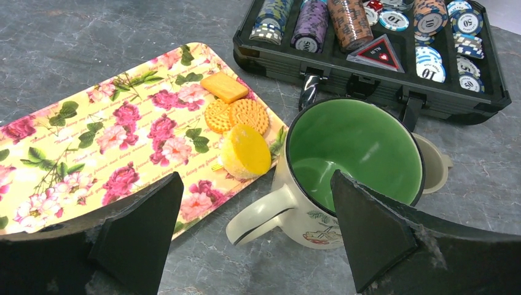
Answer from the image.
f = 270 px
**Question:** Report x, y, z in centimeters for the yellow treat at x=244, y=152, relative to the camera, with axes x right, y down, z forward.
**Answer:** -1.4, 0.4, 25.6

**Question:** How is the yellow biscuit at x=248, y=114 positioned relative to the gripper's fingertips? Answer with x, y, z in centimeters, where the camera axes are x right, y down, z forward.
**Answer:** -1.1, -5.6, 15.1

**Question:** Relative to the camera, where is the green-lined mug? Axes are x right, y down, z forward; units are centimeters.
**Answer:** 8.1, -1.1, 24.7

